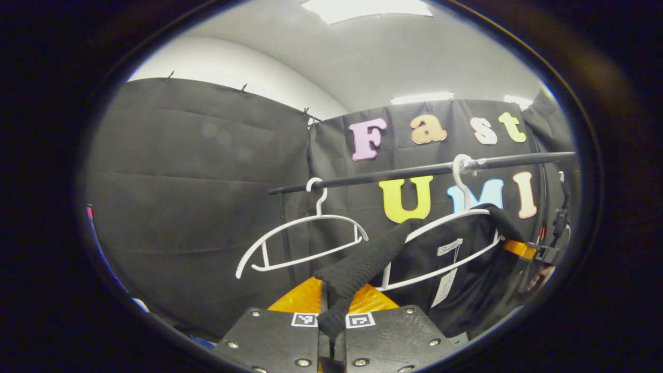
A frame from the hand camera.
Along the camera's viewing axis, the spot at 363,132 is 111.4 cm out.
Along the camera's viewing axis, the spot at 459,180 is 19.0 cm out.
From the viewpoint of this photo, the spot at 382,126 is 104.7 cm away.
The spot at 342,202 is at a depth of 105.5 cm.
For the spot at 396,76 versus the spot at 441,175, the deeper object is the spot at 396,76.
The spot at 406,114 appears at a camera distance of 97.7 cm.
